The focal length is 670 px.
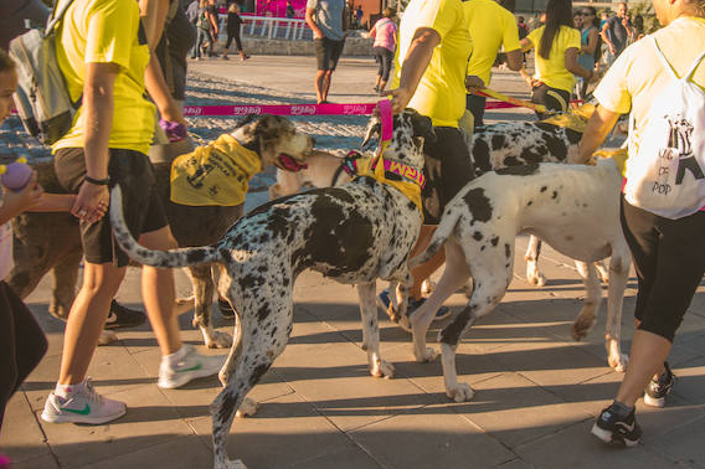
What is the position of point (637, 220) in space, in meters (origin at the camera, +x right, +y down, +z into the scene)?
(1.25, -0.06, 2.86)

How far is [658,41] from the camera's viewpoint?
2736 mm

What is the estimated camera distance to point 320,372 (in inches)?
144

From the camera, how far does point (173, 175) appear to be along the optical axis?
3.72 metres

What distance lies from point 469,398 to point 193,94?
32.5 ft

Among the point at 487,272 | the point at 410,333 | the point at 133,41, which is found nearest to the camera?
the point at 133,41

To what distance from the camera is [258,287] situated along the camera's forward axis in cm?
278

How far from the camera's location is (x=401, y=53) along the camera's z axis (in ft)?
12.2

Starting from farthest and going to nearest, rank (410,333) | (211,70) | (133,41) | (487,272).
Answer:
(211,70)
(410,333)
(487,272)
(133,41)

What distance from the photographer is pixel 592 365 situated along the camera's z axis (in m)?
3.72

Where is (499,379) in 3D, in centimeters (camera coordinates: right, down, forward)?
(79, 77, 359)

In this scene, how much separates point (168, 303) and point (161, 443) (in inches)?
26.3

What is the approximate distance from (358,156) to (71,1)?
1568mm

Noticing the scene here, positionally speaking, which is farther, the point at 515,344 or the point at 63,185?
the point at 515,344

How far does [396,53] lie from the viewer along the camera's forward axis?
13.1 feet

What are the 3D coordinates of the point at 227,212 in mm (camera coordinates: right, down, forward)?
(-697, -127, 3869)

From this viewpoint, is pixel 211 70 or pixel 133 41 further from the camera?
pixel 211 70

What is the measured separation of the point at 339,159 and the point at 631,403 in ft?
7.55

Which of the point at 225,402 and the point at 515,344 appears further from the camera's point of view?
the point at 515,344

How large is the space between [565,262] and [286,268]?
330 cm

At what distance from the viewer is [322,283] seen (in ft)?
16.1

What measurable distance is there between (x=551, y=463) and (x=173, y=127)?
103 inches

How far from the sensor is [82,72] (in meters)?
2.79
